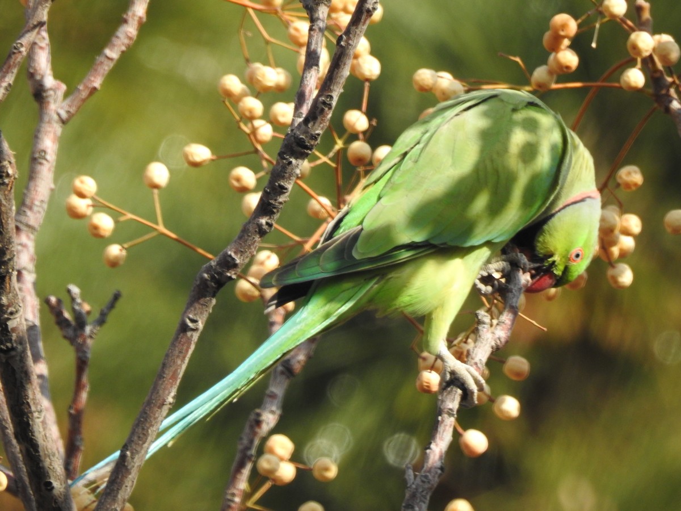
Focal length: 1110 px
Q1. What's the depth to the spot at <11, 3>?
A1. 66.2 cm

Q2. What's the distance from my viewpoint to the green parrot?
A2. 59.0 cm

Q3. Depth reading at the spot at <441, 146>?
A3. 61.1 cm

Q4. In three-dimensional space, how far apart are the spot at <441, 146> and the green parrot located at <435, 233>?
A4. 5.3 cm

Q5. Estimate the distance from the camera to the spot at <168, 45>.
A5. 67.1 cm

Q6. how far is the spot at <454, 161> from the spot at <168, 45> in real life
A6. 19.2 cm

